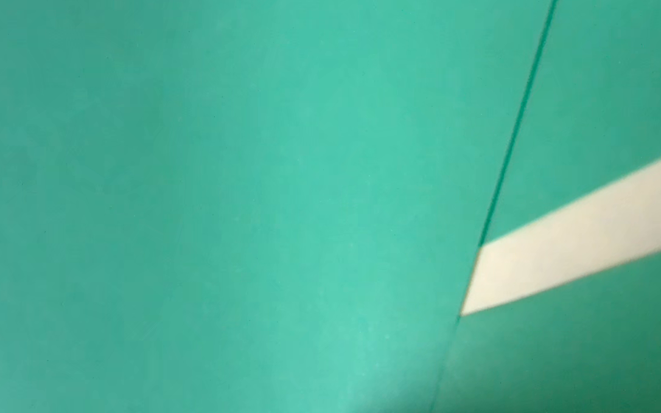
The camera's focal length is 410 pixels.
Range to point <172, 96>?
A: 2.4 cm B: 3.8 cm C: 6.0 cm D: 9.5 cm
D
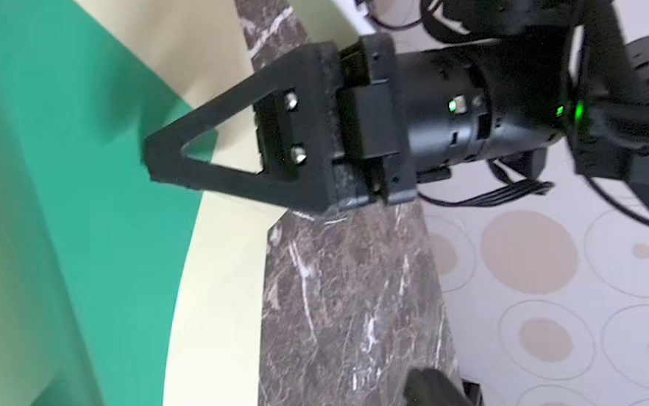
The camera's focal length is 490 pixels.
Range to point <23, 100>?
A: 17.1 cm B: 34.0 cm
A
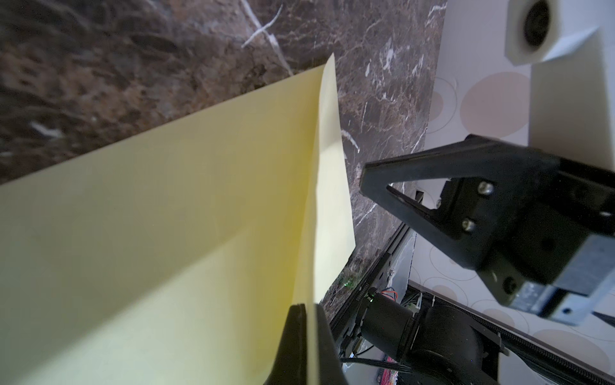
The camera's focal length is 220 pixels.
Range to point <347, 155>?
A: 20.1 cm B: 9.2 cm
A
